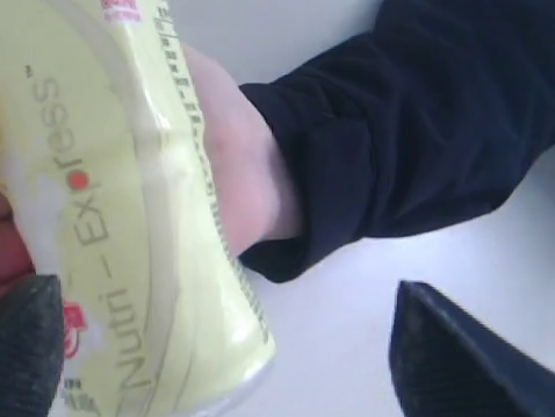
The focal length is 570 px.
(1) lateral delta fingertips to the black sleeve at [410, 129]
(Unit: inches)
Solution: Should be 3.4 inches right.
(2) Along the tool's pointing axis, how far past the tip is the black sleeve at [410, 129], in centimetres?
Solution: 16.7 centimetres more.
